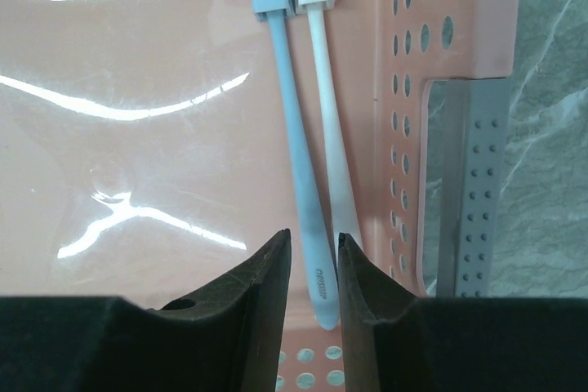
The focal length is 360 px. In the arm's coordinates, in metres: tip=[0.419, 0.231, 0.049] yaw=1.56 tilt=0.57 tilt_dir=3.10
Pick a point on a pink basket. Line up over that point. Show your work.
Pink basket: pixel (137, 163)
Where the gripper would land: (313, 216)
Error right in the image: about -0.084 m
Error up in the image: about 0.026 m
Image right, in the arm's axes = (cos(yaw), sin(yaw)) = (cos(1.56), sin(1.56)) = (0.011, 1.000)
Image up, in the arm's axes = (-sin(yaw), cos(yaw)) = (-1.000, 0.011)
Move = error right * image right + error up * image up = -0.084 * (0.011, 1.000) + 0.026 * (-1.000, 0.011) = (-0.027, -0.084) m
New position = tip + move = (0.419, 0.231) + (-0.027, -0.084) = (0.392, 0.147) m
Distance to move = sqrt((-0.027)^2 + (-0.084)^2) = 0.088 m
Already lined up (within 0.02 m)? 0.088 >= 0.02, so no
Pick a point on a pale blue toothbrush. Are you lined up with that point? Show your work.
Pale blue toothbrush: pixel (296, 155)
Where the gripper would land: (313, 216)
Error right in the image: about -0.007 m
Error up in the image: about 0.030 m
Image right, in the arm's axes = (cos(yaw), sin(yaw)) = (cos(1.56), sin(1.56)) = (0.011, 1.000)
Image up, in the arm's axes = (-sin(yaw), cos(yaw)) = (-1.000, 0.011)
Move = error right * image right + error up * image up = -0.007 * (0.011, 1.000) + 0.030 * (-1.000, 0.011) = (-0.030, -0.007) m
New position = tip + move = (0.419, 0.231) + (-0.030, -0.007) = (0.389, 0.224) m
Distance to move = sqrt((-0.030)^2 + (-0.007)^2) = 0.031 m
Lined up (within 0.02 m)? 0.031 >= 0.02, so no
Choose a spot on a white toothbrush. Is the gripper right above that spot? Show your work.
White toothbrush: pixel (329, 139)
Where the gripper would land: (313, 216)
Error right in the image: about 0.008 m
Error up in the image: about 0.037 m
Image right, in the arm's axes = (cos(yaw), sin(yaw)) = (cos(1.56), sin(1.56)) = (0.011, 1.000)
Image up, in the arm's axes = (-sin(yaw), cos(yaw)) = (-1.000, 0.011)
Move = error right * image right + error up * image up = 0.008 * (0.011, 1.000) + 0.037 * (-1.000, 0.011) = (-0.037, 0.008) m
New position = tip + move = (0.419, 0.231) + (-0.037, 0.008) = (0.382, 0.239) m
Distance to move = sqrt((-0.037)^2 + 0.008^2) = 0.038 m
Lined up (within 0.02 m)? 0.038 >= 0.02, so no
